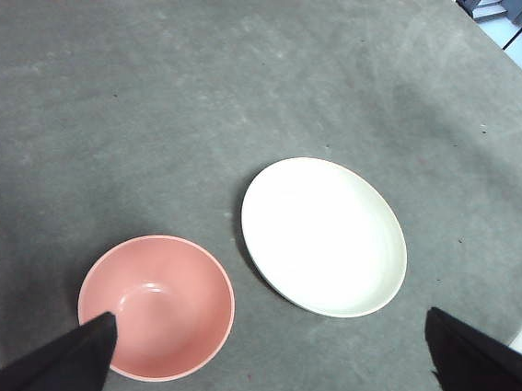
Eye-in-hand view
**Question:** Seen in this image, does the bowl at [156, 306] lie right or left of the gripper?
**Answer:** Left.

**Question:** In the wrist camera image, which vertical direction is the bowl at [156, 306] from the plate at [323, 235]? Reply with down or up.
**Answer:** Down.

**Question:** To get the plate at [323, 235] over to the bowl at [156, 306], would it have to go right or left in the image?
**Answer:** Left.

